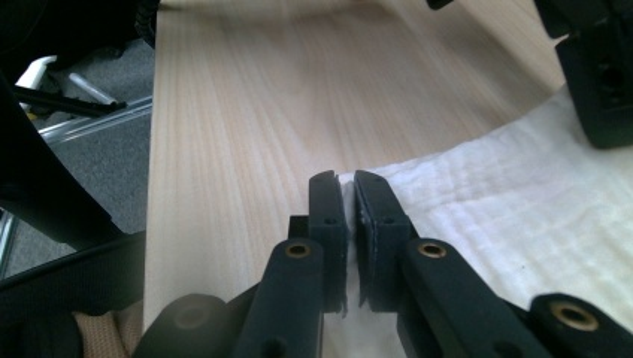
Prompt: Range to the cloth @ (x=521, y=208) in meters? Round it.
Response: roughly 0.10 m

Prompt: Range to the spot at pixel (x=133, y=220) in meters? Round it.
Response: roughly 0.93 m

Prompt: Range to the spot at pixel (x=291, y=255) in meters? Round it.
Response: roughly 0.07 m

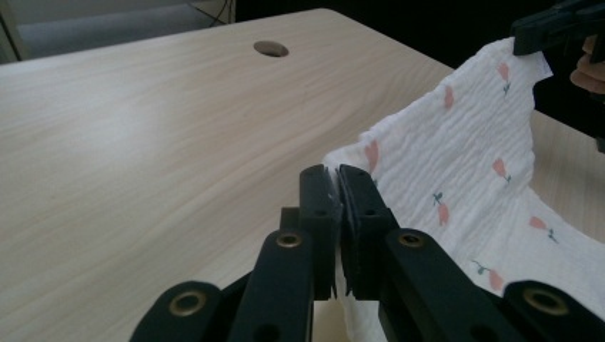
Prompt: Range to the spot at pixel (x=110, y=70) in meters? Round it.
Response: roughly 0.31 m

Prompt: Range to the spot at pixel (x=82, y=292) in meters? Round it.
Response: roughly 0.17 m

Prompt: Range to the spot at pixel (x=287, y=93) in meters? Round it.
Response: roughly 0.35 m

